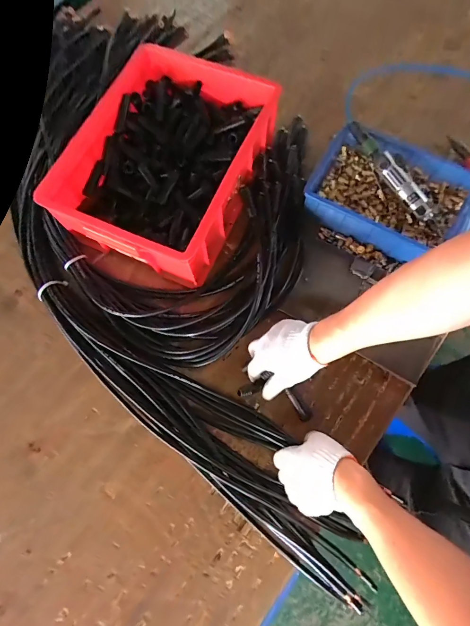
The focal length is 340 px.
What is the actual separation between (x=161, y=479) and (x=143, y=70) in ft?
2.611

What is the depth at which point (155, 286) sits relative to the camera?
0.688 m

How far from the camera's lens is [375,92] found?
81.8cm

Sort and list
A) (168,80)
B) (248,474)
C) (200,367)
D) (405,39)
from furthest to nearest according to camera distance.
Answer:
1. (405,39)
2. (168,80)
3. (200,367)
4. (248,474)

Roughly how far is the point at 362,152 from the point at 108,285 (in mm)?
567

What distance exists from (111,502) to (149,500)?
0.062 metres

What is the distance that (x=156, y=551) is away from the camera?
0.542 meters

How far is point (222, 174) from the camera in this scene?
65.0 cm

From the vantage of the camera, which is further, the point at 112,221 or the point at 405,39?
the point at 405,39

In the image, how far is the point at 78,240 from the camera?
68.0 centimetres

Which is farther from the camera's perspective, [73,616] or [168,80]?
[168,80]

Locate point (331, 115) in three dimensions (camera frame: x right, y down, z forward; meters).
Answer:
(0.236, -0.486, 0.843)

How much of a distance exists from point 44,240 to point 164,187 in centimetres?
24.8

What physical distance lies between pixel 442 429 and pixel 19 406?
0.758 m

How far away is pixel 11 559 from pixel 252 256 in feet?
2.081

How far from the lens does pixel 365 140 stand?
67.3cm

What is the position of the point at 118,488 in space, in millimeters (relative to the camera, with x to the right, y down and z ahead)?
(-194, 292, 570)

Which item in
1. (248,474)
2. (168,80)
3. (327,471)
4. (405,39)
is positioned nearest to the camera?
(327,471)

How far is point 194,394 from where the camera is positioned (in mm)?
603

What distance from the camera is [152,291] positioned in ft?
2.175

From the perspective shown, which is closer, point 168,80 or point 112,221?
point 112,221

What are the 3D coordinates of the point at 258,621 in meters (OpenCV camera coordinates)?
(0.035, 0.461, 0.512)

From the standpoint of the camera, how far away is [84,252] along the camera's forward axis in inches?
26.70
